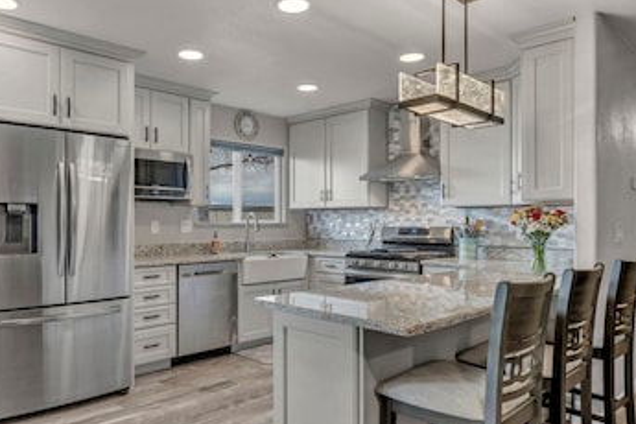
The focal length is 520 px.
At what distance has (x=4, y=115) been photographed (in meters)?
3.02

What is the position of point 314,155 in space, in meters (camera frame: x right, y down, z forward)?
(-0.06, -0.61, 5.71)

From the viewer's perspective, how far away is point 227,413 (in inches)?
127

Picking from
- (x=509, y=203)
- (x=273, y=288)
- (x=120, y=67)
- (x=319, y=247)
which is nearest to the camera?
(x=120, y=67)

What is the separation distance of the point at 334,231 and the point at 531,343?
4.28 m

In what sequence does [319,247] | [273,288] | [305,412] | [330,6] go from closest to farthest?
[305,412] < [330,6] < [273,288] < [319,247]

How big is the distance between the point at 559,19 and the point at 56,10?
2908 millimetres

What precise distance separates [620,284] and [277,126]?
400 cm

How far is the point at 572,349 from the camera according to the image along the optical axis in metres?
2.31

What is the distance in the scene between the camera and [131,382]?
358cm

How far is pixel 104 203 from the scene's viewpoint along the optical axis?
341 centimetres

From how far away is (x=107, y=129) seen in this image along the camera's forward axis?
349cm

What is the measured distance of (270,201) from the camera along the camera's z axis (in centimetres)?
589

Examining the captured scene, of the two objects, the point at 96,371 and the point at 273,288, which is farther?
the point at 273,288

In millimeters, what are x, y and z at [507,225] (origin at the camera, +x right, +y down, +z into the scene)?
(1590, 124, 4552)

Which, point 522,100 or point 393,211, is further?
point 393,211

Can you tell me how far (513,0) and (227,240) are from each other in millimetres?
3486

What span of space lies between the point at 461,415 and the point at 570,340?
0.87 m

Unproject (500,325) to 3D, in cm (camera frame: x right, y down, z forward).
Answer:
(56, 35, 165)

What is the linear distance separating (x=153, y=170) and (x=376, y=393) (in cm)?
315

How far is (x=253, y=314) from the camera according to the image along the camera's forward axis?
4.81 m

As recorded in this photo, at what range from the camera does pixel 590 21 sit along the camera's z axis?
3.11m

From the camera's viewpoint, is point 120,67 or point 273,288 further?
point 273,288
